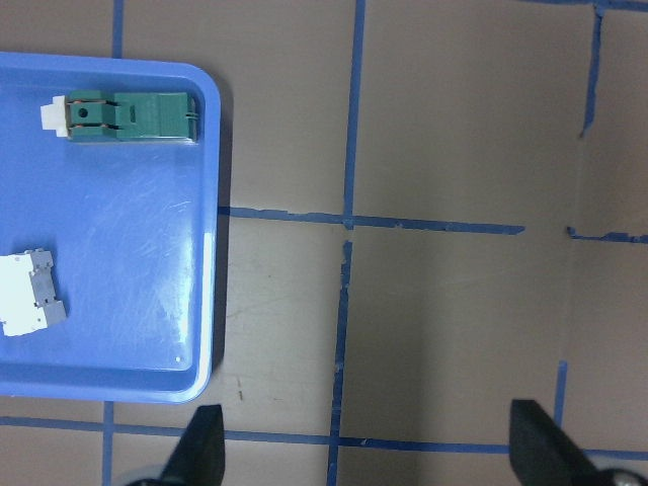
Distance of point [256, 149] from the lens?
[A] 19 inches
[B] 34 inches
A
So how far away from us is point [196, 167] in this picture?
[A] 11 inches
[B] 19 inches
B
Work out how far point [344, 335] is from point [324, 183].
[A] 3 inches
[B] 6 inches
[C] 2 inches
B
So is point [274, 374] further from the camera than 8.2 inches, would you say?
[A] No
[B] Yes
B
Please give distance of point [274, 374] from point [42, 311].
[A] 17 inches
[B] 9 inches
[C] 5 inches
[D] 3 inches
B
